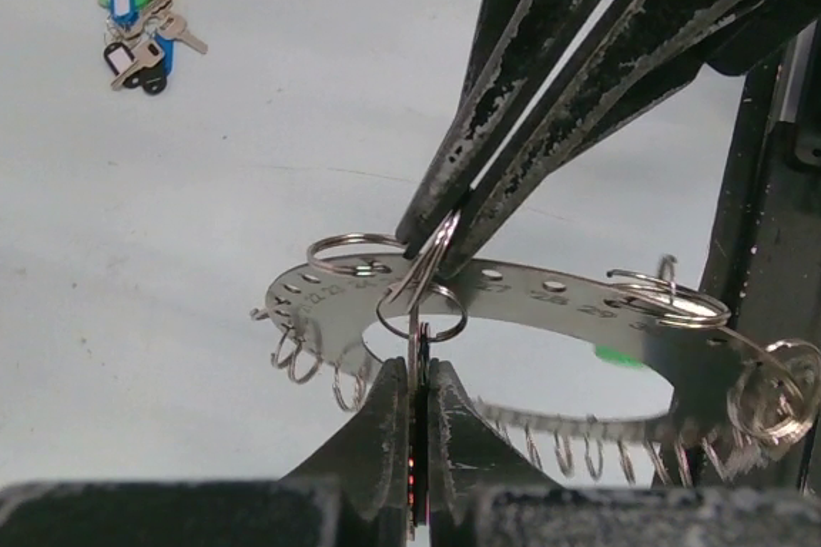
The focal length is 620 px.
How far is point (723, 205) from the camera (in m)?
0.431
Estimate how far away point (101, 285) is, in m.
0.481
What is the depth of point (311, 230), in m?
0.466
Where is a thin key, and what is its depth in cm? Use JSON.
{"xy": [150, 53], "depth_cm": 51.6}
